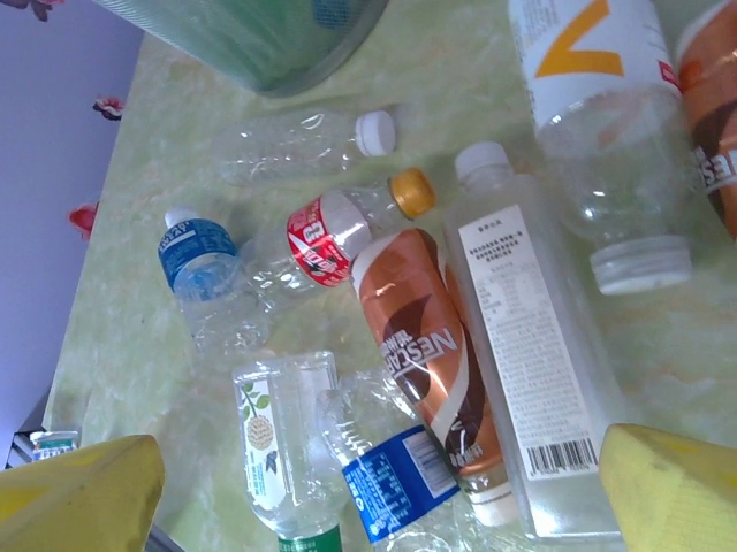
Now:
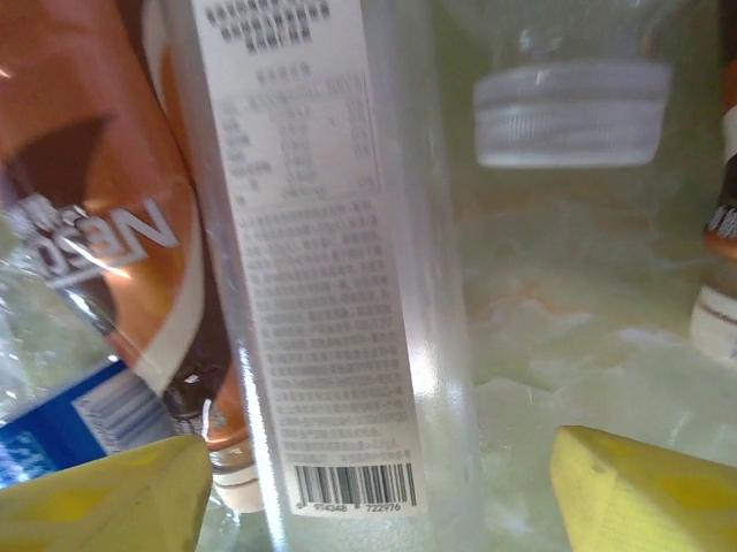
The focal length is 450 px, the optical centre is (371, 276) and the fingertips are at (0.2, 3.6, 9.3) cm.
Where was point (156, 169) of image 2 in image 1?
[446, 316]
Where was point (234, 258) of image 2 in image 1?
[487, 344]
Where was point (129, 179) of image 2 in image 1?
[436, 320]
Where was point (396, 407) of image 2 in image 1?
[576, 406]
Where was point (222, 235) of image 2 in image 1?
[481, 335]
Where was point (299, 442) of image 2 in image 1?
[528, 433]
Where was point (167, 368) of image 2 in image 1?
[448, 422]
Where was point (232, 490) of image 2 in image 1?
[480, 506]
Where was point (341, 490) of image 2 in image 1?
[554, 459]
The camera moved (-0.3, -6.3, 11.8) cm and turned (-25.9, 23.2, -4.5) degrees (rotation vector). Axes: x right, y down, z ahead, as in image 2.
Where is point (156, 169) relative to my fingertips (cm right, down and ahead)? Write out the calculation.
In image 1: (446, 316)
Lens distortion: small
With the camera's turn undone = (446, 316) rotated by (25.9, -23.2, 4.5) degrees = (262, 100)
Disparity in x = 262 - 156 = 106 px
Pixels from centre = 262 - 371 = -109 px
Depth = (focal length * move right - pixels from centre * move ahead) / disparity = (450 * (-0.3) - (-109) * 11.8) / 106 = (-135 - (-1286.2)) / 106 = 1151.2 / 106 = 10.9 cm
Right of the camera = (x - centre x) * depth / focal length = (156 - 371) * 10.9 / 450 = -5.2 cm
Down from the camera = (y - centre y) * depth / focal length = (169 - 276) * 10.9 / 450 = -2.6 cm
From the fingertips = (right, down, depth) - fingertips = (-5.2, -2.6, 10.9) - (0.2, 3.6, 9.3) = (-5.4, -6.2, 1.6) cm
Between the fingers? no
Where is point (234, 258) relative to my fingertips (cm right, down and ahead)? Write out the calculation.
In image 1: (487, 344)
Lens distortion: small
With the camera's turn undone = (487, 344) rotated by (25.9, -23.2, 4.5) degrees = (302, 135)
Disparity in y = 135 - 258 = -123 px
Pixels from centre = 135 - 276 = -141 px
Depth = (focal length * move down - pixels from centre * move ahead) / disparity = (450 * (-6.3) - (-141) * 11.8) / (-123) = (-2835 - (-1663.8)) / (-123) = -1171.2 / (-123) = 9.5 cm
Right of the camera = (x - centre x) * depth / focal length = (234 - 371) * 9.5 / 450 = -2.9 cm
Down from the camera = (y - centre y) * depth / focal length = (258 - 276) * 9.5 / 450 = -0.4 cm
From the fingertips = (right, down, depth) - fingertips = (-2.9, -0.4, 9.5) - (0.2, 3.6, 9.3) = (-3.1, -4.0, 0.2) cm
Between the fingers? no
